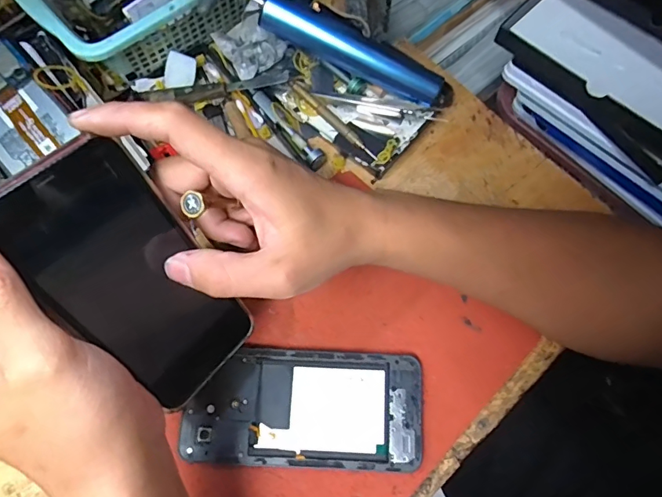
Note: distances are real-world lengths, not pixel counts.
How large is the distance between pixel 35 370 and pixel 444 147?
32.4 cm

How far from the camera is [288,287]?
0.23m

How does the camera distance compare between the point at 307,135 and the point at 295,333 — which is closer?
the point at 295,333

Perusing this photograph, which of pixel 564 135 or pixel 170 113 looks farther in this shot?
pixel 564 135

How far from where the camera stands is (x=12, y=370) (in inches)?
6.78

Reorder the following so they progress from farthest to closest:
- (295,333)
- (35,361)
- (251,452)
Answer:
(295,333), (251,452), (35,361)

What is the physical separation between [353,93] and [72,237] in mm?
253

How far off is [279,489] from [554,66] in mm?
362

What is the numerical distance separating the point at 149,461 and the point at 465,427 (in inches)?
8.23

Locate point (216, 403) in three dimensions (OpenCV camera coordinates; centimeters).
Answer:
(-8.0, 10.9, 31.9)

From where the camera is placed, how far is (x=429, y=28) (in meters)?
0.54

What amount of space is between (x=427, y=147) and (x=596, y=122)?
130mm

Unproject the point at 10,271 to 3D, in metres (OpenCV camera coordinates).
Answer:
(-0.129, 0.009, 0.186)

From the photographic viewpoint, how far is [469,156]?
1.247 ft

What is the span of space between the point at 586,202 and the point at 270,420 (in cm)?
29.6

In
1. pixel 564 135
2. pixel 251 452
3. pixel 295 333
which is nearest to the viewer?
pixel 251 452

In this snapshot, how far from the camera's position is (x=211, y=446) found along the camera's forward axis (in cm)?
31.0

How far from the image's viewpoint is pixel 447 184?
0.37 m

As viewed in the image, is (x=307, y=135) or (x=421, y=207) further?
(x=307, y=135)

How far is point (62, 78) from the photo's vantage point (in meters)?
0.37

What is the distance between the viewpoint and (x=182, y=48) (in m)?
0.39

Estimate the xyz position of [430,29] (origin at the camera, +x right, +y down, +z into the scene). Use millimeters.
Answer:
(119, -260, 537)

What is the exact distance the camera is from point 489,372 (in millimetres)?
322
